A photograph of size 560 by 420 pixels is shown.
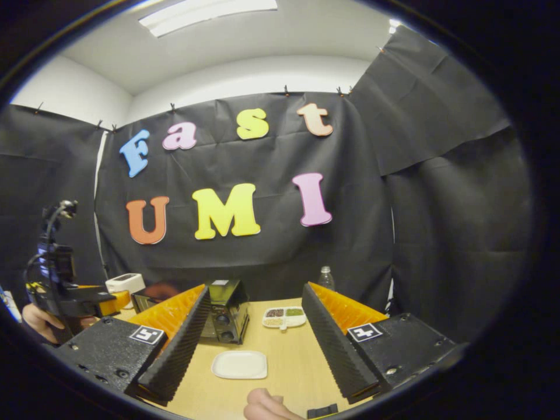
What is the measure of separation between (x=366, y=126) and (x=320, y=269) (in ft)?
3.432

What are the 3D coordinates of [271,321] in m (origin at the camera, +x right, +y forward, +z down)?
(-0.015, 0.567, 0.456)

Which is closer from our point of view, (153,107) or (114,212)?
(114,212)

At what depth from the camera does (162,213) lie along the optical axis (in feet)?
2.929

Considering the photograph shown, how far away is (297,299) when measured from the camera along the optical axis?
30.78 inches

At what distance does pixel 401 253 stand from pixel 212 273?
3.368ft

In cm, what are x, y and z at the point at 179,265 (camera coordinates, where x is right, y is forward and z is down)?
(-53.5, 86.2, 34.1)

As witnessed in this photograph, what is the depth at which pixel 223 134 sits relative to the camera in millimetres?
1004

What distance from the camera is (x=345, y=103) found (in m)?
1.090

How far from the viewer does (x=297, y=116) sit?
3.466 ft

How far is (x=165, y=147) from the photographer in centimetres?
94.1

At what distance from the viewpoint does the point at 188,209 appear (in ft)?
3.002

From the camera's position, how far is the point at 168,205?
90.8cm

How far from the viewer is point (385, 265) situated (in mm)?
917

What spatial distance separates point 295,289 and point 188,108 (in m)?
1.453

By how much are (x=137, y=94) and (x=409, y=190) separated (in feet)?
7.963

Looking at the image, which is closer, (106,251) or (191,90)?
(106,251)

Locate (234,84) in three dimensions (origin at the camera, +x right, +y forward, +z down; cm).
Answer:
(-31.9, 115.5, -115.4)

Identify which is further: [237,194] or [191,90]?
[191,90]

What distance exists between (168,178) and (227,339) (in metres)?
0.968

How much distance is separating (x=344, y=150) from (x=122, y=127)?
1.612m
